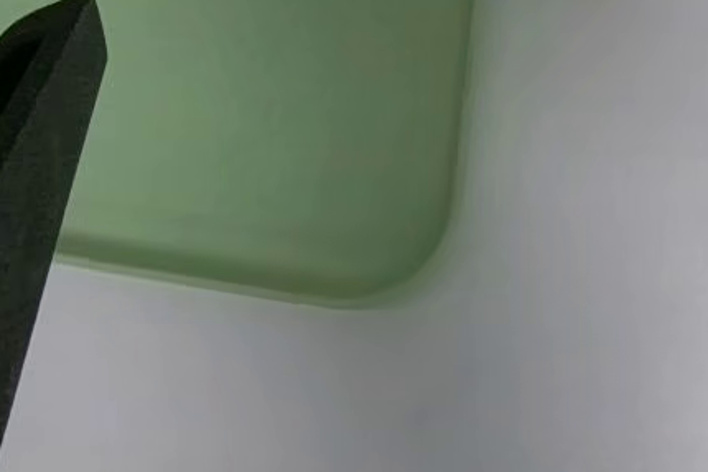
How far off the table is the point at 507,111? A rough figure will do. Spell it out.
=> zero inches
